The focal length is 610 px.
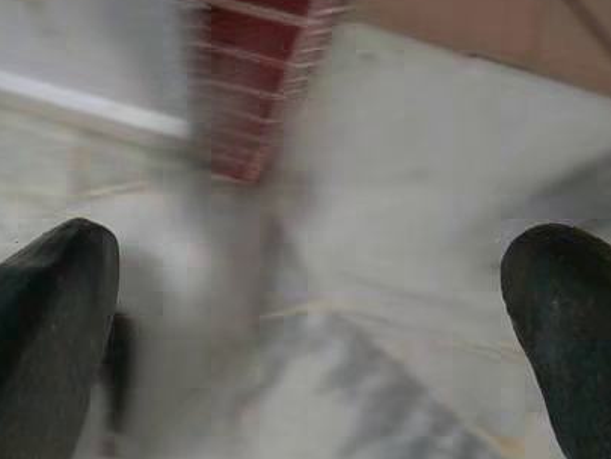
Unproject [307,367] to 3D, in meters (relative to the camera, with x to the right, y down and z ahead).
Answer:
(0.001, 0.151, 0.670)

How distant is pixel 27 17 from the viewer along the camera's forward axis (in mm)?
370

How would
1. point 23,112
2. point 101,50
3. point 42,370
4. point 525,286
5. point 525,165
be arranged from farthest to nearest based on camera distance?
1. point 525,165
2. point 23,112
3. point 101,50
4. point 525,286
5. point 42,370

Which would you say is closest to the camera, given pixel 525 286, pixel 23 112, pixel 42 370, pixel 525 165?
pixel 42 370

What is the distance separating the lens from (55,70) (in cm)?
48.5

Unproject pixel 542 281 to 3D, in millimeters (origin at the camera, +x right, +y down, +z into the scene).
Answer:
(35, 8, 93)

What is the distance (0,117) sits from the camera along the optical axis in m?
0.626

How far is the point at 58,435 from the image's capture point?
75 millimetres

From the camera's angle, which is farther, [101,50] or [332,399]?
[332,399]

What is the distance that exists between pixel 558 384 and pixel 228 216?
1.923ft

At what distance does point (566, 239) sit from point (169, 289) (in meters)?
0.590

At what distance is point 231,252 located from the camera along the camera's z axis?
2.170ft

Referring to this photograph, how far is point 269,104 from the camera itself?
33.4 centimetres

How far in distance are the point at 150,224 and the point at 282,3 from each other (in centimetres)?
48.1

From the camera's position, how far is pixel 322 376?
2.207 ft

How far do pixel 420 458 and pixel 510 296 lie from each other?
64.0 centimetres

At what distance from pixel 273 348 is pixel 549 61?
0.531m

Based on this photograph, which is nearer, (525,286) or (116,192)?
(525,286)

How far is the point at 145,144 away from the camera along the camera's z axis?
0.639m

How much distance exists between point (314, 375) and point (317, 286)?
0.318 ft

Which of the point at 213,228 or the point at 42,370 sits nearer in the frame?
the point at 42,370

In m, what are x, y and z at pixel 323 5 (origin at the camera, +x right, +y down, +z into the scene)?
(0.006, -0.073, 0.198)

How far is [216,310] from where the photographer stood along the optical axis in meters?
0.657
